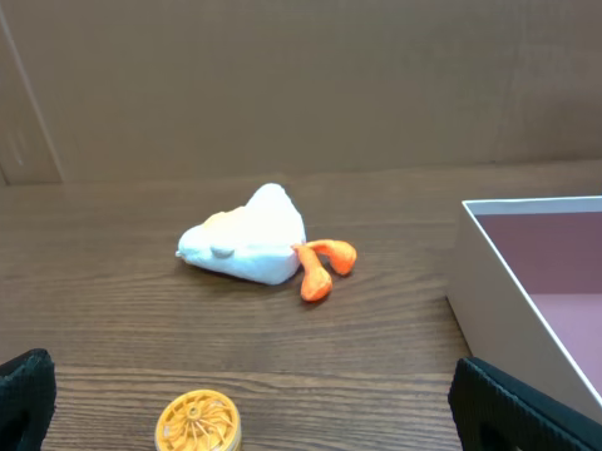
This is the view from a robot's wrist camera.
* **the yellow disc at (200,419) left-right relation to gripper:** Left.
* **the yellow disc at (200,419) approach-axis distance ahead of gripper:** 9.9 centimetres.
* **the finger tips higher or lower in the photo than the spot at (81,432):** Higher.
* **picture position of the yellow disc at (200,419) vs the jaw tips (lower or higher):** Lower.
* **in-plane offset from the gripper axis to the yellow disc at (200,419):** 3.4 centimetres left, then 14.1 centimetres down.
